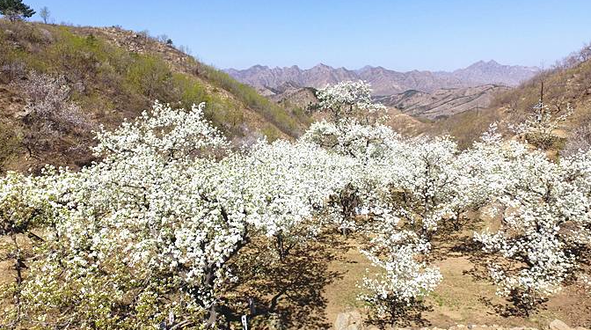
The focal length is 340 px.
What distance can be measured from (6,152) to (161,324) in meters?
33.7

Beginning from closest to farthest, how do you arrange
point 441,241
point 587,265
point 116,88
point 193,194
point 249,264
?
point 193,194
point 249,264
point 587,265
point 441,241
point 116,88

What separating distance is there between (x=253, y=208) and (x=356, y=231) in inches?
893

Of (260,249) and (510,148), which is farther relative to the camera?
(510,148)

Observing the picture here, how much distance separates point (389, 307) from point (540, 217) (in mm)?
11209

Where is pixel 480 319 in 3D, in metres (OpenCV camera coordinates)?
(11.61, 9.67, 20.72)

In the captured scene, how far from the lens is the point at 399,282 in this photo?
63.1 feet

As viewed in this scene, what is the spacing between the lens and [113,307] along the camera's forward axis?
47.3ft

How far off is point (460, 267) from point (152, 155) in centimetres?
2536

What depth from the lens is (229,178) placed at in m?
15.7

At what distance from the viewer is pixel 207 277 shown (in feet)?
50.6

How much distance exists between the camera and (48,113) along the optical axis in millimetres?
43887

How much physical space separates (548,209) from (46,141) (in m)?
50.0

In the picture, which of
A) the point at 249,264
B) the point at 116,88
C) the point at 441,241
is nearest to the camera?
the point at 249,264

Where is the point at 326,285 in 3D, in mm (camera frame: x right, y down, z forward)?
(2318, 8983, 24683)

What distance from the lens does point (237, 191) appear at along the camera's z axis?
609 inches

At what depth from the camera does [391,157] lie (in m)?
37.9

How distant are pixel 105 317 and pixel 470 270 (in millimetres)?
26419

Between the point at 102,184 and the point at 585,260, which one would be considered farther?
the point at 585,260

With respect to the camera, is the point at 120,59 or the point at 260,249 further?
the point at 120,59

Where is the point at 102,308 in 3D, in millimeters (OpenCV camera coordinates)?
(-6551, 4871, 11234)

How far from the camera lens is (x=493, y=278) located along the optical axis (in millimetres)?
24378

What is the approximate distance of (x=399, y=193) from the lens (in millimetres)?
43195
